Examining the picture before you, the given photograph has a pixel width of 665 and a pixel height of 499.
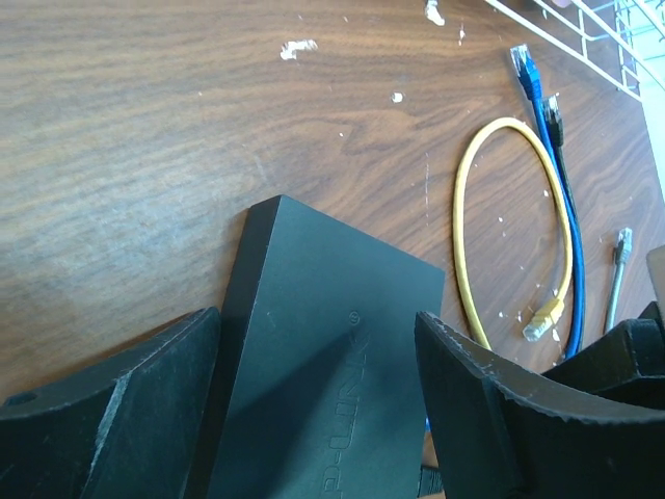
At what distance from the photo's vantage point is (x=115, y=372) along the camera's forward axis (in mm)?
87

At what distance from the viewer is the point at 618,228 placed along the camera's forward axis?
1.478 ft

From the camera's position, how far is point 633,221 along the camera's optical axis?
0.486m

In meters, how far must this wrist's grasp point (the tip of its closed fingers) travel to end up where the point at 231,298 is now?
0.033

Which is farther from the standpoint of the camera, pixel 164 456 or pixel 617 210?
pixel 617 210

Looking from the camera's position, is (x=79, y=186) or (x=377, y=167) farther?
(x=377, y=167)

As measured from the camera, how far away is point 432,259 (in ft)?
0.780

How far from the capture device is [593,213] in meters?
0.406

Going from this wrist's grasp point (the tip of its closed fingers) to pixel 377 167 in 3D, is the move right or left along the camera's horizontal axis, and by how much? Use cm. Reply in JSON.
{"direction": "right", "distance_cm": 2.9}

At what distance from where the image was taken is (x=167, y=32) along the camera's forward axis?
0.498 ft

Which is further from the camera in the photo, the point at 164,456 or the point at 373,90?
the point at 373,90

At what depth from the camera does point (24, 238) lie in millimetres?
119

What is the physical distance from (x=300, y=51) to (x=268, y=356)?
0.464 feet

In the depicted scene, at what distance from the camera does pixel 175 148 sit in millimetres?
150

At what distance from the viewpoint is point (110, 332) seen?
13.1 cm

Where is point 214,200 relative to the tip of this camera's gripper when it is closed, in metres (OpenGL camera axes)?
(-0.040, 0.045, -0.009)

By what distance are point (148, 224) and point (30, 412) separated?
0.090 metres

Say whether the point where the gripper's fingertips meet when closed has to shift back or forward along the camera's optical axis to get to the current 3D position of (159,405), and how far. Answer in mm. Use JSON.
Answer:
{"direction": "back", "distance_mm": 52}

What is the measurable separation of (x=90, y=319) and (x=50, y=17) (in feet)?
0.321

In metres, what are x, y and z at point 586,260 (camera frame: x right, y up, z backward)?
(0.236, -0.007, -0.383)

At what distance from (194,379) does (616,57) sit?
2.009 ft

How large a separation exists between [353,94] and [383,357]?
0.133 m

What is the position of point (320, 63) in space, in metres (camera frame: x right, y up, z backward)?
(-0.009, 0.093, -0.198)

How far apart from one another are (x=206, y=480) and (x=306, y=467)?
0.035 metres

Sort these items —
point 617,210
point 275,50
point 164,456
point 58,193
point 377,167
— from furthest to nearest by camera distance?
point 617,210, point 377,167, point 275,50, point 58,193, point 164,456

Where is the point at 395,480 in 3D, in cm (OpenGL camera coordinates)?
(2.4, -9.6, -16.9)

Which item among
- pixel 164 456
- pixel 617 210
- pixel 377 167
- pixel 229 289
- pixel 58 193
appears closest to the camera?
pixel 164 456
